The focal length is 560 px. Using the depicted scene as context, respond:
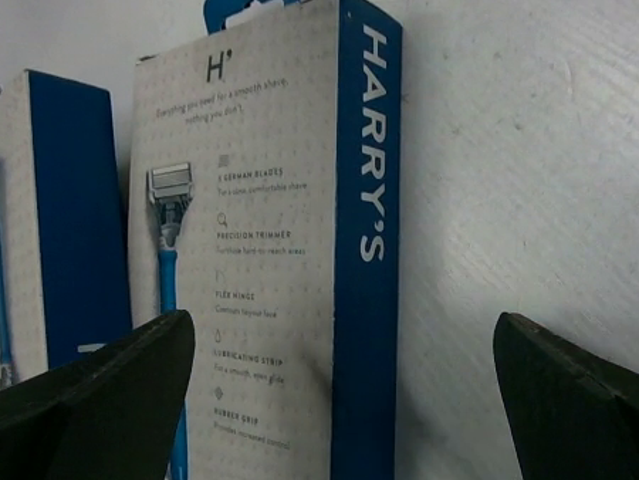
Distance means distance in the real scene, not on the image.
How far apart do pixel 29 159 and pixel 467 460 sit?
0.610ft

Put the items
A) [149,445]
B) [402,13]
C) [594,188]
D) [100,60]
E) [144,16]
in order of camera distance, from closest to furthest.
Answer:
1. [149,445]
2. [594,188]
3. [402,13]
4. [144,16]
5. [100,60]

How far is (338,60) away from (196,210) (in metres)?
0.074

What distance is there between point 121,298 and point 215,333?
5.4 cm

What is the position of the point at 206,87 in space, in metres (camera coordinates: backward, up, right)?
(-0.201, 0.054, -0.040)

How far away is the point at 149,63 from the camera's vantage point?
8.93 inches

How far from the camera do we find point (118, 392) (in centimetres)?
10.3

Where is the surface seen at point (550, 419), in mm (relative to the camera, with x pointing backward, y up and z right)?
(-104, -34, 44)

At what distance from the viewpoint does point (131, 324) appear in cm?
22.4

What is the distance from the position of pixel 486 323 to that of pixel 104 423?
0.363 feet

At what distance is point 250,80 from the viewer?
18.6 cm

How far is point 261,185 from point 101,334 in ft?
0.295

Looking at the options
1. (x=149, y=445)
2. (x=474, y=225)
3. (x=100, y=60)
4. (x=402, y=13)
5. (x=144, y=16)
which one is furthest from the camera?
(x=100, y=60)

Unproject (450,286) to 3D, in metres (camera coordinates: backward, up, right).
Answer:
(-0.173, -0.014, 0.041)

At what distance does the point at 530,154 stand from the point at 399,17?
69 millimetres

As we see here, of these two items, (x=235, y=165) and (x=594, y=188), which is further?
(x=235, y=165)

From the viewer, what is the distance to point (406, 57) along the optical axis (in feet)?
0.617

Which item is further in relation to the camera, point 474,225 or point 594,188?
point 474,225

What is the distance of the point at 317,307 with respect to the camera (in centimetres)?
16.4

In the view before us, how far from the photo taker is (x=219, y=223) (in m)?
0.192

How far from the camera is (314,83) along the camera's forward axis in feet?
0.552

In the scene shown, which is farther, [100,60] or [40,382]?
[100,60]

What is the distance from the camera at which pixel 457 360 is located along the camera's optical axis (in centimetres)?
17.1
